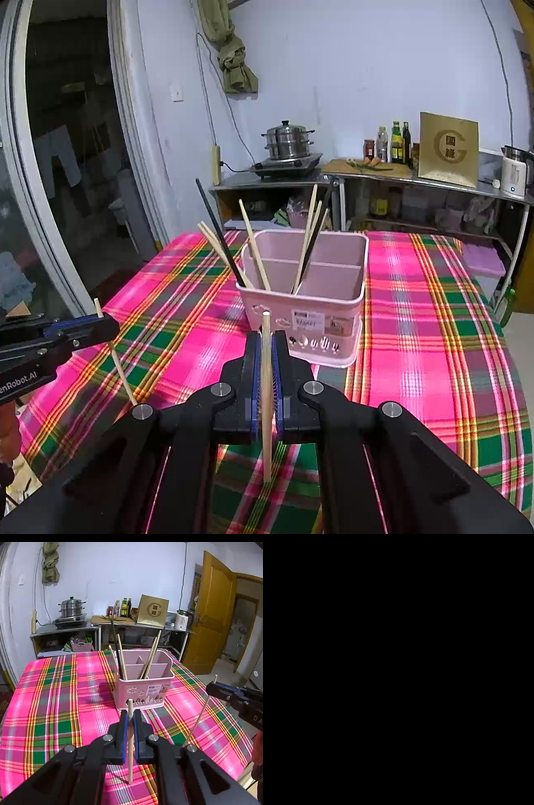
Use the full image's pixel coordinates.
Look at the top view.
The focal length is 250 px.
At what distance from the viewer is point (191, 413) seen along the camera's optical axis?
64 millimetres

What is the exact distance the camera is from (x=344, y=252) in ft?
1.03

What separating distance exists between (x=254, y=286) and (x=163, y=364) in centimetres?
18.4

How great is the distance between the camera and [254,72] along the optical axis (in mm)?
1339

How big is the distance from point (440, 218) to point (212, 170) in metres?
1.37

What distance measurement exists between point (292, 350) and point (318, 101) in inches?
60.62

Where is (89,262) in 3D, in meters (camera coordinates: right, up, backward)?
(-2.065, 0.068, -2.418)

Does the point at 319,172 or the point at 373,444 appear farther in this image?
the point at 319,172

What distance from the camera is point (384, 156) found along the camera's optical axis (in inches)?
50.74

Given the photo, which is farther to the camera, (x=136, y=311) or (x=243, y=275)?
(x=136, y=311)

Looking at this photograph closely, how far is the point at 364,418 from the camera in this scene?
0.210 feet

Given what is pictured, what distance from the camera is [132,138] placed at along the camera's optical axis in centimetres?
105.4

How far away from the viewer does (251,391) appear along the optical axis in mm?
77

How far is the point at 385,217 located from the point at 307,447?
1.45 metres

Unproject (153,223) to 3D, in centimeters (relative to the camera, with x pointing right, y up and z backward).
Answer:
(-65.5, 25.5, -135.1)

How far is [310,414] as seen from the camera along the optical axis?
2.72 inches

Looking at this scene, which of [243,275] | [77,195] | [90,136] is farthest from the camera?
[77,195]
